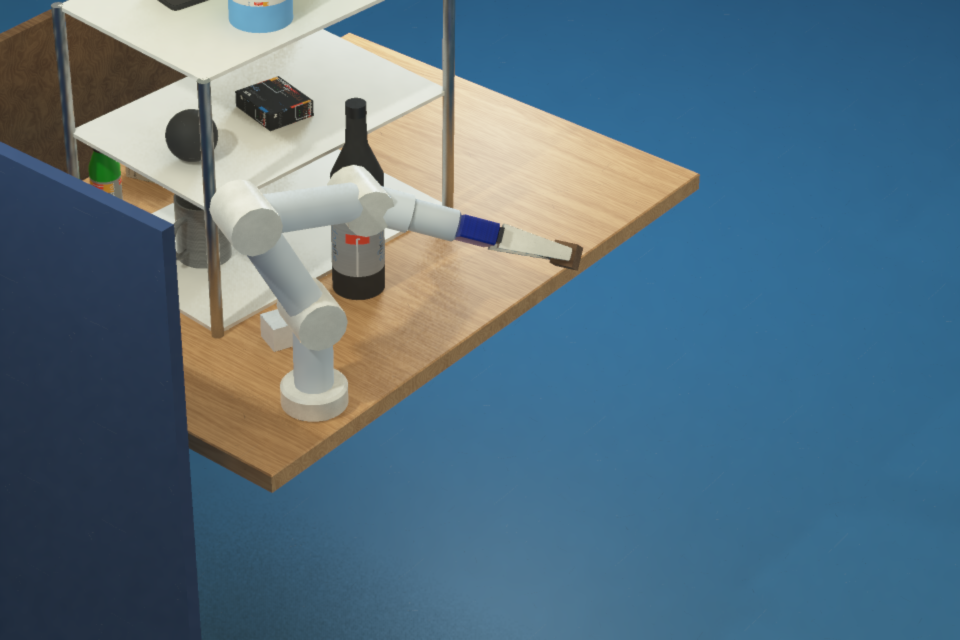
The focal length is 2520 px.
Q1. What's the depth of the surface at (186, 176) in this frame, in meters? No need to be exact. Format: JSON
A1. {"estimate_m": 3.5}

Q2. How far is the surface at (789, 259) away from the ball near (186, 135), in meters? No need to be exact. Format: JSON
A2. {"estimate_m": 1.9}

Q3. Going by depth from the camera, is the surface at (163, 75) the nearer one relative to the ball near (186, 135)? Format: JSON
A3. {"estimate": false}

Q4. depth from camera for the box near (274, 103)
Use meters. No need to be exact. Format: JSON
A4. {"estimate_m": 3.6}

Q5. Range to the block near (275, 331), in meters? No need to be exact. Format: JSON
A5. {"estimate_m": 3.5}

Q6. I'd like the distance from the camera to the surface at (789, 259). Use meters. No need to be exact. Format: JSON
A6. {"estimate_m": 5.0}

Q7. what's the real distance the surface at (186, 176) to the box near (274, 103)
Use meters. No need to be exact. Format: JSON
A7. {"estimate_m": 0.2}

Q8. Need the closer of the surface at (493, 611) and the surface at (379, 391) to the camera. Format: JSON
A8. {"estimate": "surface at (379, 391)"}

